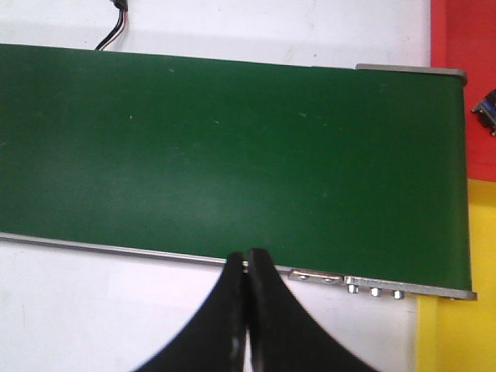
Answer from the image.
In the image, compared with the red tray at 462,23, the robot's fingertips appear lower.
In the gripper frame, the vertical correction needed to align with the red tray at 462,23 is 8 centimetres up.
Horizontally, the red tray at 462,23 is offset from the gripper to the right.
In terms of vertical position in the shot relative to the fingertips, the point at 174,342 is further down.
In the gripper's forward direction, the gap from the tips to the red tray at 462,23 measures 30 centimetres.
